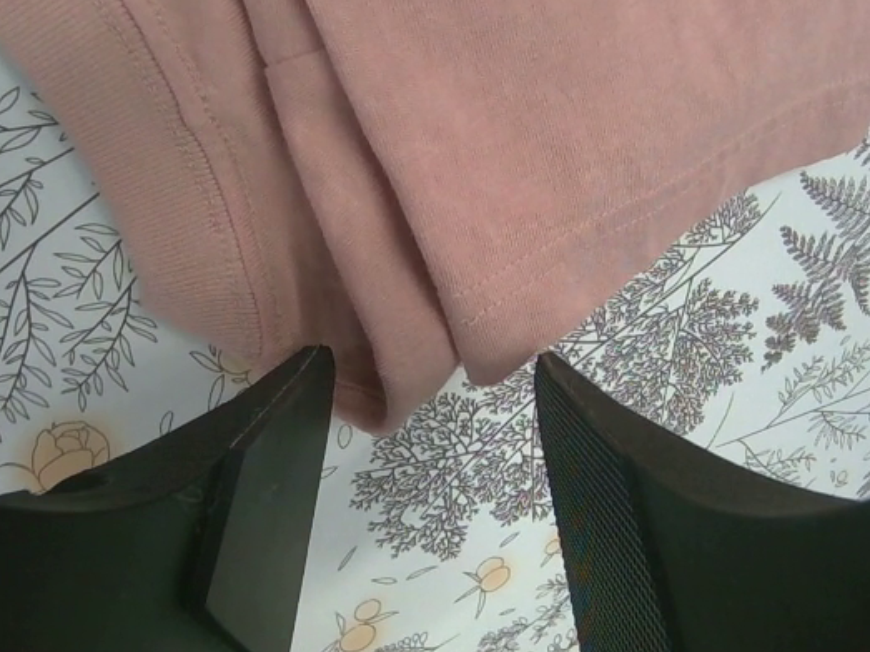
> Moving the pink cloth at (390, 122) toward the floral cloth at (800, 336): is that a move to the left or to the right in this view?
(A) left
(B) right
B
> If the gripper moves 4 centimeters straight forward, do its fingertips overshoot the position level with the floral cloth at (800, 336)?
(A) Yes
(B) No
B
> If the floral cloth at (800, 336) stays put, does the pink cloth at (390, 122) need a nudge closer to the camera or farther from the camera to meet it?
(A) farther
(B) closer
A
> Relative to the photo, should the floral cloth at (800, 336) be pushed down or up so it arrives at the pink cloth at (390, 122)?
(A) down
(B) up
B
